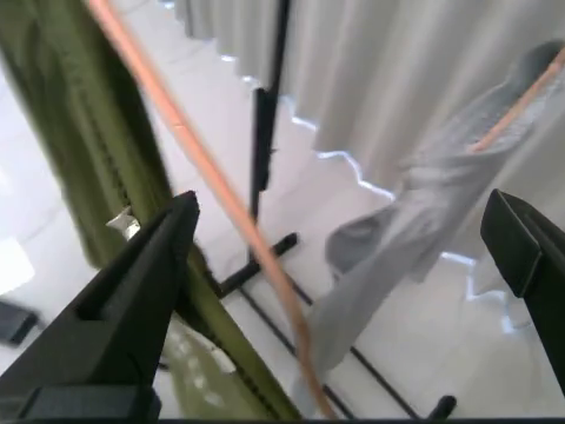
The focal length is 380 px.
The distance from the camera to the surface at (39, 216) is 131.5 cm.
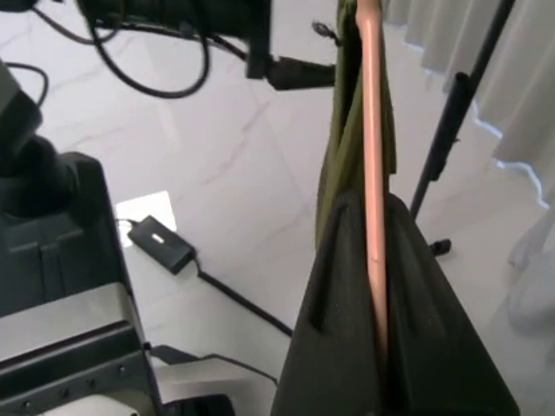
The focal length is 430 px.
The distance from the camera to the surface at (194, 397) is 94.6 cm.
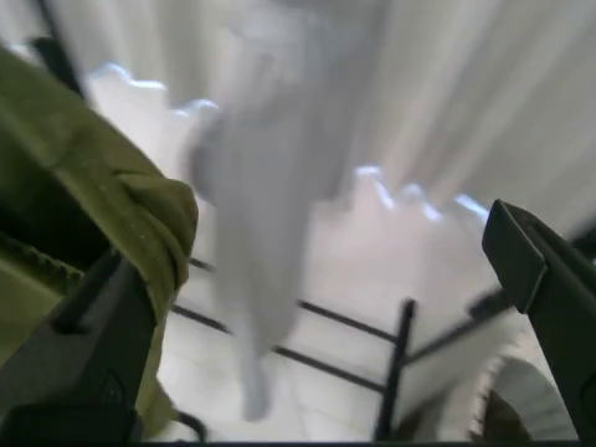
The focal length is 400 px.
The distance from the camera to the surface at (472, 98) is 99.0 cm.
